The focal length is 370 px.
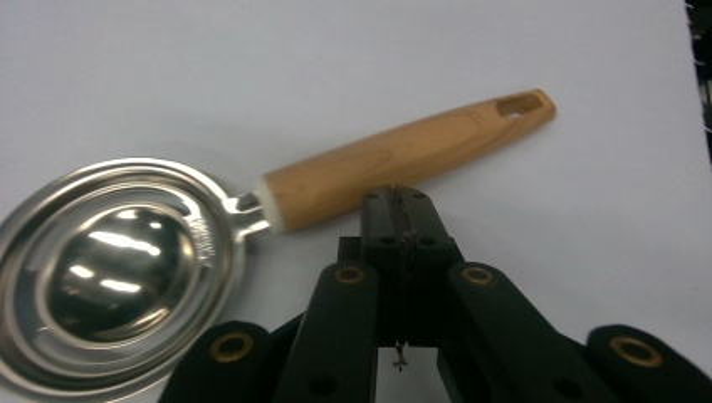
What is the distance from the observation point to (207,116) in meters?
0.147

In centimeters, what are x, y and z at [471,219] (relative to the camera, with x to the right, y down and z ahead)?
(4.4, 0.7, 13.9)

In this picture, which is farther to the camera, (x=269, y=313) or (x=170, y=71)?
(x=170, y=71)

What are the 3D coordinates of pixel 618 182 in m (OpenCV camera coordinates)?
(0.110, -0.008, 0.151)

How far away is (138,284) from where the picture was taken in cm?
10.8

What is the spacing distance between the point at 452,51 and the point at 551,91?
0.162 feet

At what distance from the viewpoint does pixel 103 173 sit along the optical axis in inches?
4.77

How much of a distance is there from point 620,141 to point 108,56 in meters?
0.225

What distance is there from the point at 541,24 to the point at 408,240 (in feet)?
0.553

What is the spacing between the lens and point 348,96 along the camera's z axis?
157 millimetres

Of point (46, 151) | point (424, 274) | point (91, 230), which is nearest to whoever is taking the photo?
point (424, 274)

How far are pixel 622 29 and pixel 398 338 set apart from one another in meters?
0.210

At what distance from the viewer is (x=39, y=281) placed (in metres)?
0.106

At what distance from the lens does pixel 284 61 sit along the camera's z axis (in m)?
0.161

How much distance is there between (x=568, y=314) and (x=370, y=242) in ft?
0.304

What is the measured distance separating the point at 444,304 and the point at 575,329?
3.18 inches

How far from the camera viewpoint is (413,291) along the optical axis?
0.077m

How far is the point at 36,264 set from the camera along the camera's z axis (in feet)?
0.353

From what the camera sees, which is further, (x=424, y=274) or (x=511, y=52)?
(x=511, y=52)

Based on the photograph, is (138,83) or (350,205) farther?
(138,83)

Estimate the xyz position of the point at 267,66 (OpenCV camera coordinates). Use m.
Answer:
(-0.038, -0.059, 0.159)

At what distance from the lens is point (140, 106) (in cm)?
14.6

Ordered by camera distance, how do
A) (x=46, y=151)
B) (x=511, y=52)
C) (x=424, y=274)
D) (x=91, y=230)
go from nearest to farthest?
(x=424, y=274)
(x=91, y=230)
(x=46, y=151)
(x=511, y=52)
